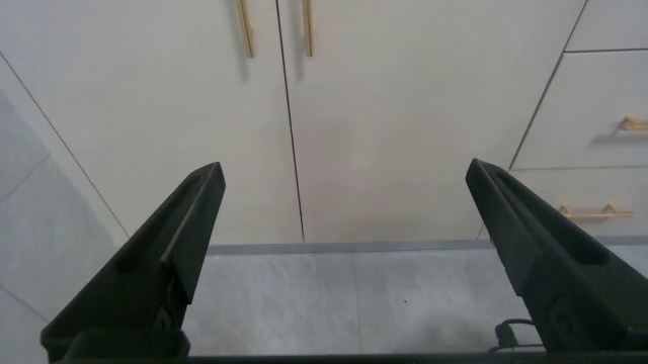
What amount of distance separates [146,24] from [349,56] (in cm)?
27.0

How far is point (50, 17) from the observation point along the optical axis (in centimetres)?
42.3

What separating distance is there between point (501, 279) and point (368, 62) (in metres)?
0.629

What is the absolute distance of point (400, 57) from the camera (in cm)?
45.6

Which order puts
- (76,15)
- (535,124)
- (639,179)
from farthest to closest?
(639,179) → (535,124) → (76,15)

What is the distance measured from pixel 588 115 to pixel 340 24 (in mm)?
425

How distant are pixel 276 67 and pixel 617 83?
1.652ft

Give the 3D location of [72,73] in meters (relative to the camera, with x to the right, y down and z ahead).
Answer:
(-0.360, -0.162, 0.474)

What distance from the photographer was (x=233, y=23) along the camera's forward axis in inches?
16.77

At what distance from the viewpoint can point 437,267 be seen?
0.813 meters

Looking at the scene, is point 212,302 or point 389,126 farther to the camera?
point 212,302

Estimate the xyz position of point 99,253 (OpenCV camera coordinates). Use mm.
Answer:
(-468, 144, 693)

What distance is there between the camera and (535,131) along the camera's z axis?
542 millimetres

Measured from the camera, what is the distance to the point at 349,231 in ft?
2.345

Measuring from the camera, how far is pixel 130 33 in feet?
1.428

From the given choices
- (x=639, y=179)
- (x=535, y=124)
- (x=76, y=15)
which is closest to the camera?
(x=76, y=15)

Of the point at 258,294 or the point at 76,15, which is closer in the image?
the point at 76,15

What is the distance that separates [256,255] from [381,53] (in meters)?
0.593

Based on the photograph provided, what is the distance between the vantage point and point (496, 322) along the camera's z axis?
2.346 feet

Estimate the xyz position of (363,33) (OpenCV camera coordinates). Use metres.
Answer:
(0.055, -0.200, 0.434)

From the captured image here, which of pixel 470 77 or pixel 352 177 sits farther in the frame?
pixel 352 177

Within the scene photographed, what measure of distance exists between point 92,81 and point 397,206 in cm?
55.6

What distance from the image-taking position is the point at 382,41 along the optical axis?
1.449ft
